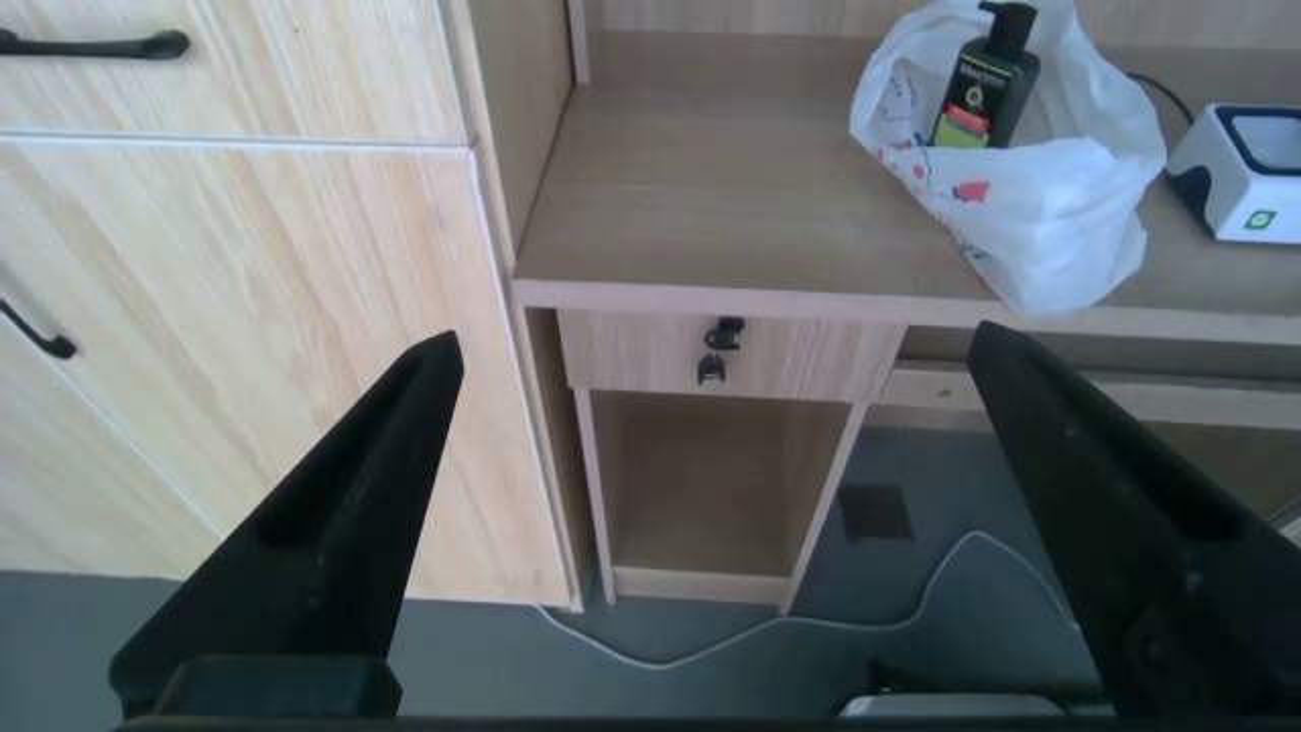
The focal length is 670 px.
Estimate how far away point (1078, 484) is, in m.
0.096
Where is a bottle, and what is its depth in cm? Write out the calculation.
Pixel: (997, 70)
Opposite edges: (955, 65), (1030, 92)
Span in pixels = √((1030 - 955)² + (92 - 65)²) = 80 px
Real span ≈ 6.5 cm
Depth = focal length · real span / span in pixels = 670 · 6.5 / 80 = 54.4 cm
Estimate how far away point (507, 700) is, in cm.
95.7
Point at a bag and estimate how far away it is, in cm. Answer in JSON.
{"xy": [1031, 202], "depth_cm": 45.2}
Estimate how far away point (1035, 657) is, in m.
0.989
